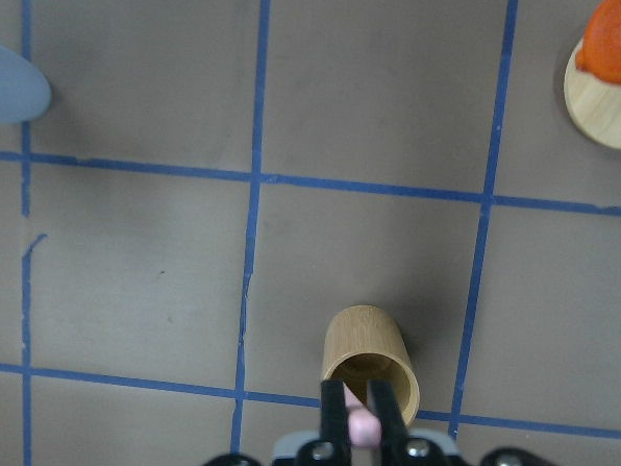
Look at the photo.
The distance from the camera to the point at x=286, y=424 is 53.7 cm.
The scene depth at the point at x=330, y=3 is 46.8 cm.
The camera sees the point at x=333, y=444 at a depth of 11.5 cm.
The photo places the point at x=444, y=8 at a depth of 46.1 cm.
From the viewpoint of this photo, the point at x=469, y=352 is 50.9 cm away.
